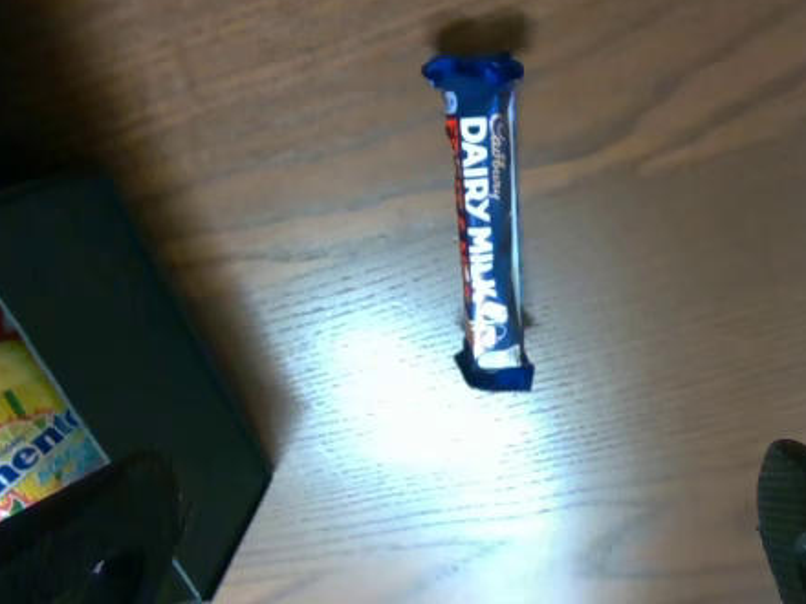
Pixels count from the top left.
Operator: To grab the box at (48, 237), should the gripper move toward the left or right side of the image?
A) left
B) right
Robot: A
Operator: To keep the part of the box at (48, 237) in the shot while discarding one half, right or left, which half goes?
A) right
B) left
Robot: A
